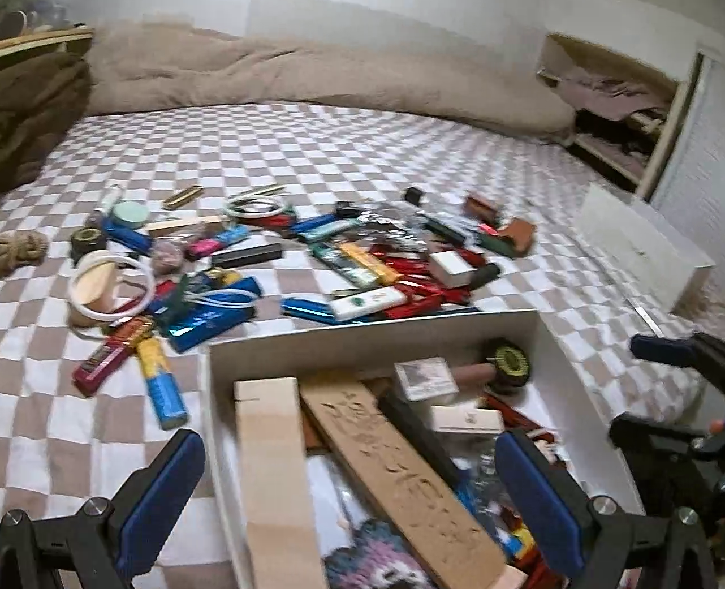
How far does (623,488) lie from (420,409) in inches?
7.46

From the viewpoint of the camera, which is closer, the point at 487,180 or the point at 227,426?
the point at 227,426

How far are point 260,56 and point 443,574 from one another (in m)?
1.246

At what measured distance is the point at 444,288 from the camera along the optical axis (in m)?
0.370

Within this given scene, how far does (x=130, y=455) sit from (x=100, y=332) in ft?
0.409

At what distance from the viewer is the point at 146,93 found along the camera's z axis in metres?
0.730

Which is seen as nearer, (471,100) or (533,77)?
(471,100)

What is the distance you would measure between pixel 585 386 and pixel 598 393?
0.083 m

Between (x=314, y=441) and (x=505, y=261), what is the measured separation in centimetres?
37.4

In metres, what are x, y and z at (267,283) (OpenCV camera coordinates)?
(-0.092, -0.011, 0.331)

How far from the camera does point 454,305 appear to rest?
14.19 inches

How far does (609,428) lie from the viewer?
12.7 cm

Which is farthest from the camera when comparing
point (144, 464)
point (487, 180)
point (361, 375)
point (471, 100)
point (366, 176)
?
point (471, 100)

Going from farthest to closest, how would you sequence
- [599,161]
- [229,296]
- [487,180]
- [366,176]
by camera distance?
[599,161] > [487,180] > [366,176] > [229,296]

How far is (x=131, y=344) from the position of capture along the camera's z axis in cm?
21.7

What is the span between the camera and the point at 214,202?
17.53 inches

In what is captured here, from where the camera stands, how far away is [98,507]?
54 millimetres

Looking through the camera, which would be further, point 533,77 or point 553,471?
point 533,77

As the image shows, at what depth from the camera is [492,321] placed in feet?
0.865

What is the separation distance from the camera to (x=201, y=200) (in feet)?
1.463

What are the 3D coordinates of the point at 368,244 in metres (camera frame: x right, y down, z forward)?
(0.007, -0.061, 0.416)

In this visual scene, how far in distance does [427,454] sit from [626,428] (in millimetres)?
119

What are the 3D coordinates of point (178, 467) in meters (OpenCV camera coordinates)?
(-0.053, 0.049, 0.081)
